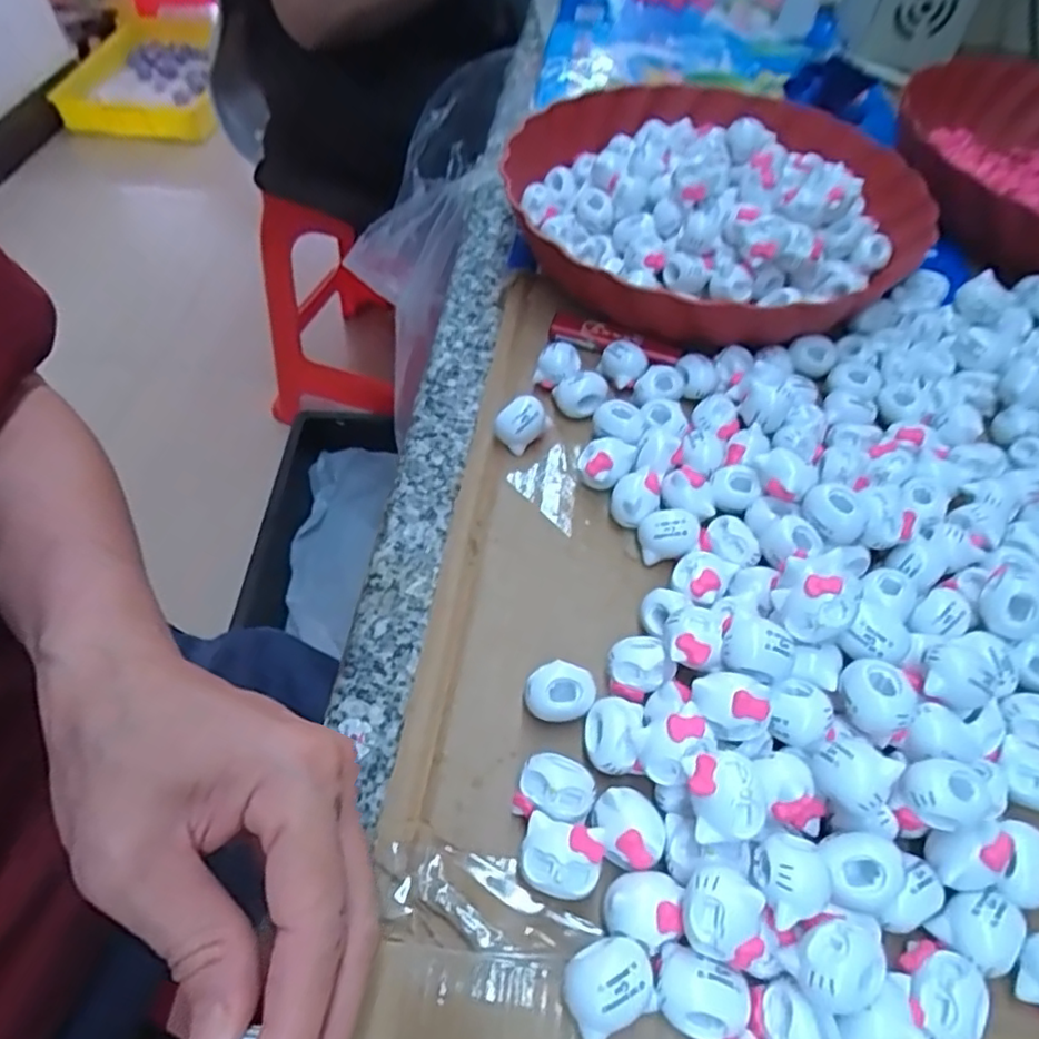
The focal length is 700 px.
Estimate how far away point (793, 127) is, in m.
0.39
